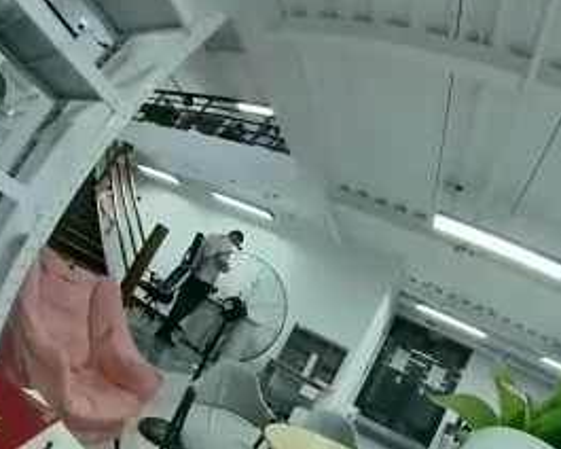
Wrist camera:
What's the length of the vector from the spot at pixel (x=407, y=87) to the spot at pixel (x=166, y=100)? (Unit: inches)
That's roughly 202.5 inches.
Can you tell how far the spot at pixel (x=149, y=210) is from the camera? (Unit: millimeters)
Looks like 5570 millimeters.
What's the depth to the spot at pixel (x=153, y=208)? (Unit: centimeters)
The depth is 555.2 centimeters.
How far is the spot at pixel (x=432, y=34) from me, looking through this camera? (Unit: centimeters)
It's 165.1 centimeters away.
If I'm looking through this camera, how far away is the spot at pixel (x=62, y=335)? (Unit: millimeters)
1322 millimeters or so.
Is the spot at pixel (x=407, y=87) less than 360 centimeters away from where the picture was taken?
Yes.
